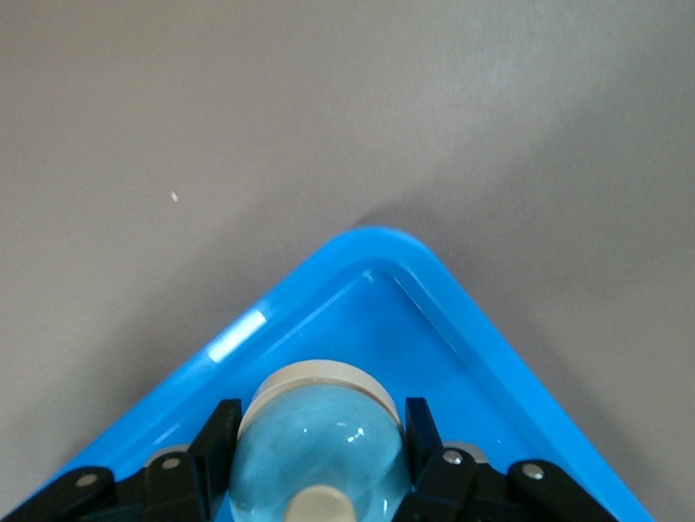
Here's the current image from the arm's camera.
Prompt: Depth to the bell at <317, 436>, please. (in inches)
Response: Roughly 4.8 in.

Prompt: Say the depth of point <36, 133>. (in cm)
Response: Roughly 23.3 cm.

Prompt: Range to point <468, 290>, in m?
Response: Roughly 0.220 m.

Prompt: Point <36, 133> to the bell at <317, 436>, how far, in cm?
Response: Roughly 23.5 cm.

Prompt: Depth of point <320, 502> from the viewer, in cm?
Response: Roughly 11.2 cm.

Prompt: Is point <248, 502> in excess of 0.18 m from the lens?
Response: No.

